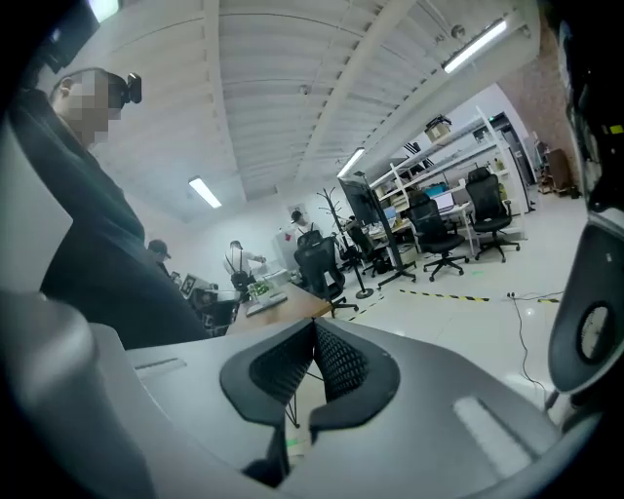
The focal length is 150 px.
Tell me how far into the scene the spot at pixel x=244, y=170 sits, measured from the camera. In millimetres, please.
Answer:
about 2586 mm
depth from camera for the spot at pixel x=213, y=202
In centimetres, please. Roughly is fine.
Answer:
about 241 cm
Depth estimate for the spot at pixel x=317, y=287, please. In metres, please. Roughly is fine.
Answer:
about 1.60 m
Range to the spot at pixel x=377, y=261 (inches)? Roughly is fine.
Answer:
about 105 in
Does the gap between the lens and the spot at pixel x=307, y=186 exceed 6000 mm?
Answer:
no
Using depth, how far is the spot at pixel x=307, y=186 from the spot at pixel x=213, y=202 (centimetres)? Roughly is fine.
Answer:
about 249 cm
